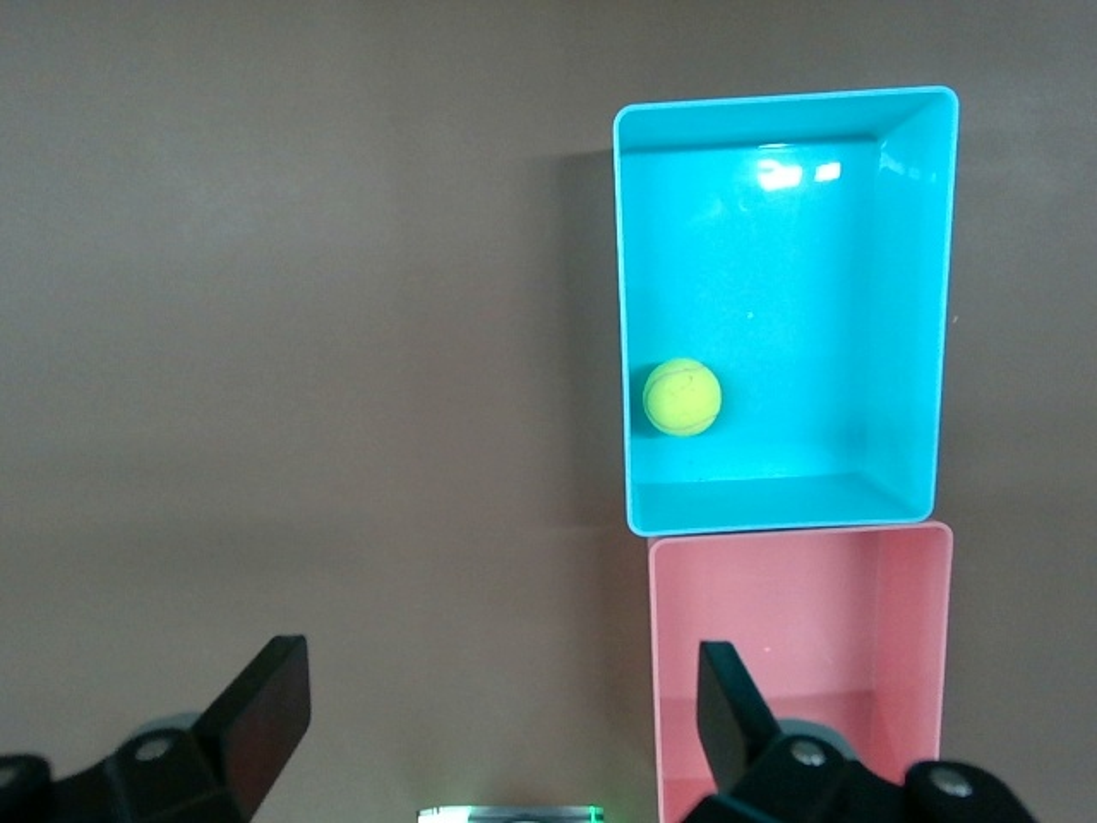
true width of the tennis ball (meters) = 0.06
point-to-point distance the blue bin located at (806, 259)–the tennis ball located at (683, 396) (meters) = 0.17
